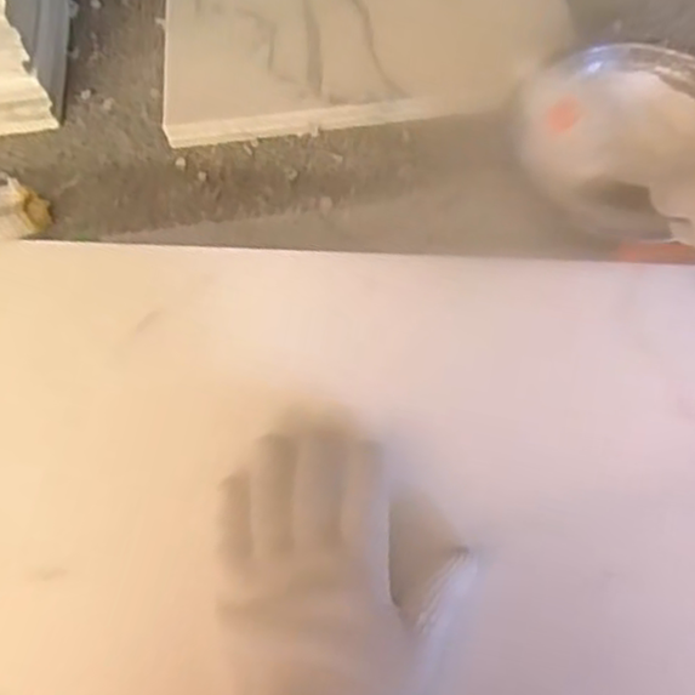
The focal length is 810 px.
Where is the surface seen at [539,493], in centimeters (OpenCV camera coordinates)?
(10.3, 7.8, 42.4)

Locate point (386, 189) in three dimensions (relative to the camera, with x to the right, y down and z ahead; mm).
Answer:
(28, -108, 571)

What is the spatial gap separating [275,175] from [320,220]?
0.06 m

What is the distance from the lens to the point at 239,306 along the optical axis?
47.6 cm

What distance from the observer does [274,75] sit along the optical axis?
24.02 inches

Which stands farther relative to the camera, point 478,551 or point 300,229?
point 300,229

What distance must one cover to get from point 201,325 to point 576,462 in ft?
0.73

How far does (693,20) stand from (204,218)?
0.41m

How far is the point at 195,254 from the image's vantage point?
1.582ft

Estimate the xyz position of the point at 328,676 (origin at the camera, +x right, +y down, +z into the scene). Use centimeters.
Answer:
(-0.8, 15.1, 36.9)

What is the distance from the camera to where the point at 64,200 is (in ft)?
1.94

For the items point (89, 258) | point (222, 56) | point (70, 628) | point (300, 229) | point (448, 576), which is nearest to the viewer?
point (448, 576)

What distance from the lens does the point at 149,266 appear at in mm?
483

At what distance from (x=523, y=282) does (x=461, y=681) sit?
0.729 feet

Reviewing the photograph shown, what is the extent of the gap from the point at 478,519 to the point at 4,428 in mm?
260

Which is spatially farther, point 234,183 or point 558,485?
point 234,183

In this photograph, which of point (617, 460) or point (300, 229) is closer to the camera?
point (617, 460)

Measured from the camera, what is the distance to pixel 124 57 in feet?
2.17

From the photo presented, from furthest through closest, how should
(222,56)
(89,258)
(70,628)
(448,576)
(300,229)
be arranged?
1. (222,56)
2. (300,229)
3. (89,258)
4. (70,628)
5. (448,576)

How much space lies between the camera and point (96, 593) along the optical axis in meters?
0.44

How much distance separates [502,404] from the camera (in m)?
0.44

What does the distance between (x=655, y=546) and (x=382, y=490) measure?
0.15 metres

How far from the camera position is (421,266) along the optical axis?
18.74 inches
